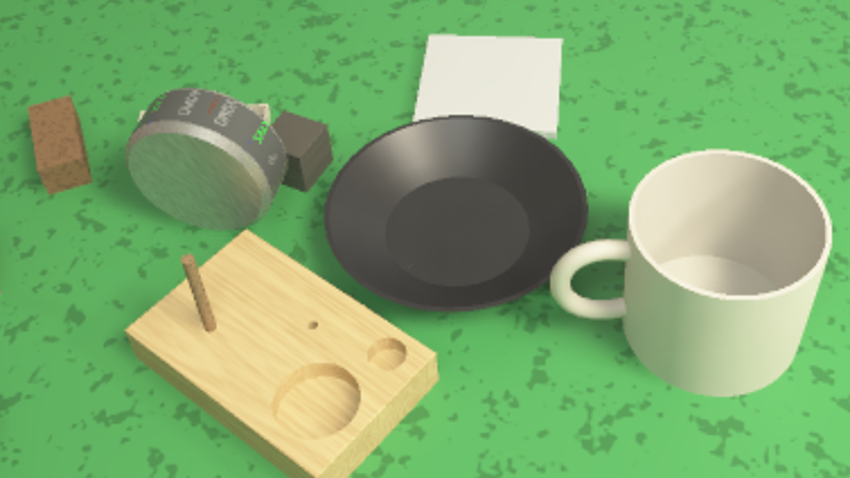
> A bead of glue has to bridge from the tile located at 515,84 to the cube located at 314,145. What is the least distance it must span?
roughly 5 centimeters
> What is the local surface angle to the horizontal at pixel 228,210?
roughly 90°
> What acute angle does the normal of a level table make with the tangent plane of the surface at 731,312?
roughly 0°
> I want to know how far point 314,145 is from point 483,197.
roughly 10 centimeters
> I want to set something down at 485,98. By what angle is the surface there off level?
roughly 0°
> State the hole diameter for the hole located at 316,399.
roughly 4 centimeters
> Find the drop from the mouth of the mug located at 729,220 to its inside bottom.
roughly 8 centimeters
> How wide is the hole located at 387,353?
roughly 2 centimeters
